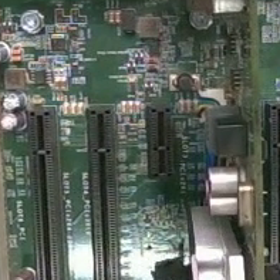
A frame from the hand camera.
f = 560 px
Please tell me the depth of the spot at [127, 209] as seen from the camera. (Unit: cm)
Answer: Close to 20.4 centimeters.
Please tell me the depth of the spot at [145, 78] as seen from the camera. (Unit: cm)
Answer: Close to 19.6 centimeters.
Please tell me the depth of the spot at [2, 59] as seen from the camera. (Unit: cm)
Answer: Close to 19.4 centimeters.
Please tell me the depth of the spot at [142, 87] as seen from the camera. (Unit: cm)
Answer: Close to 19.7 centimeters.
Please tell me the depth of the spot at [269, 70] as seen from the camera. (Unit: cm)
Answer: Close to 19.4 centimeters.
